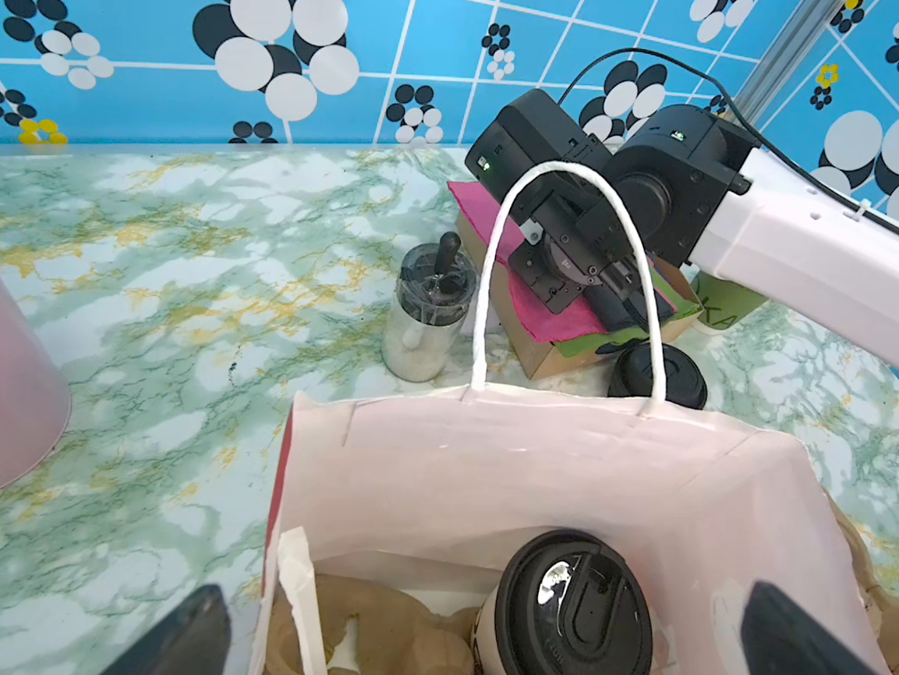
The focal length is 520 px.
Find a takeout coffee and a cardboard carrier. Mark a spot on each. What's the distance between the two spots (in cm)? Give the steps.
Takeout coffee: pixel (571, 629), depth ≈ 26.7 cm
Cardboard carrier: pixel (374, 646), depth ≈ 34.3 cm
Offset in the image plane ≈ 12.8 cm
Depth offset = 34.3 − 26.7 = 7.6 cm
Straight-line distance = √(offset in the image plane² + depth offset²) = √(12.8² + 7.6²) = 14.9 cm
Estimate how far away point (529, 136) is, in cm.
32.8
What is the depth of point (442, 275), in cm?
40.8
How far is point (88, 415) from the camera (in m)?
0.385
